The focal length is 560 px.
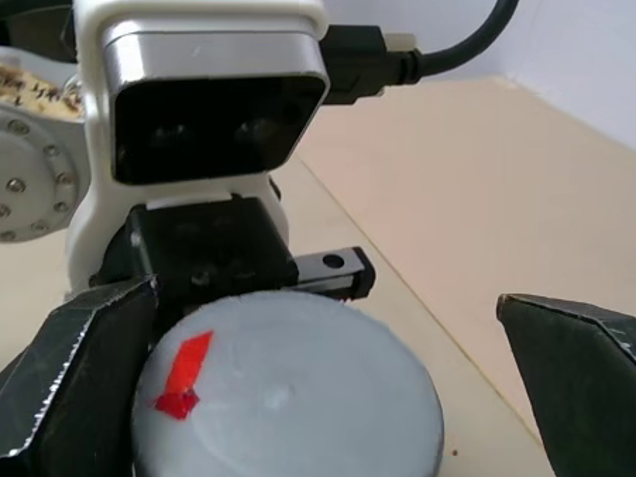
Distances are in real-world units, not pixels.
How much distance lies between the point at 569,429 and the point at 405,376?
2.4cm

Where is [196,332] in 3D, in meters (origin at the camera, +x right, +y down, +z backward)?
(-0.020, 0.016, -0.093)

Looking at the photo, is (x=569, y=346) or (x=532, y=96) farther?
(x=532, y=96)

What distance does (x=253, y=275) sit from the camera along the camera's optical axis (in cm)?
12.3

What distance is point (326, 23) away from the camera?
0.11 metres

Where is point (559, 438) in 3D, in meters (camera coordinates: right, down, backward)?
(0.036, 0.030, -0.084)

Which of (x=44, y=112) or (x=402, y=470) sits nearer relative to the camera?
(x=402, y=470)

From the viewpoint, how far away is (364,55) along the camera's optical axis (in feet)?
0.40

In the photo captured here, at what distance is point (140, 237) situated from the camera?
0.12m

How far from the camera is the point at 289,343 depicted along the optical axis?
9.2cm

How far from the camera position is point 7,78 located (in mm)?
169

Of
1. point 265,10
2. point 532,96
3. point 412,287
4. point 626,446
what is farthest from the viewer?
point 532,96

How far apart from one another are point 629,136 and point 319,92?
0.67m

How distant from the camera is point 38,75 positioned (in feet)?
0.58

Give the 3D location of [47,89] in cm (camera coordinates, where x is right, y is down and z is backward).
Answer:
(-8.5, -4.7, -17.3)

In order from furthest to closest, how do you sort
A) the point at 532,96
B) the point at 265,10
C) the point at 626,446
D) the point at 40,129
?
the point at 532,96
the point at 40,129
the point at 265,10
the point at 626,446

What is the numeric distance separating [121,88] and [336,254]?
0.07 m

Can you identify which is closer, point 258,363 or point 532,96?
point 258,363

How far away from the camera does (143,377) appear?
3.26 inches

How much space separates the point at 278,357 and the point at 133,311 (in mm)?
24

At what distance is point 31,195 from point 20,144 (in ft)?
0.06

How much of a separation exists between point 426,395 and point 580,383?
22 millimetres

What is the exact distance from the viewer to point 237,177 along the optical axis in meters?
0.13
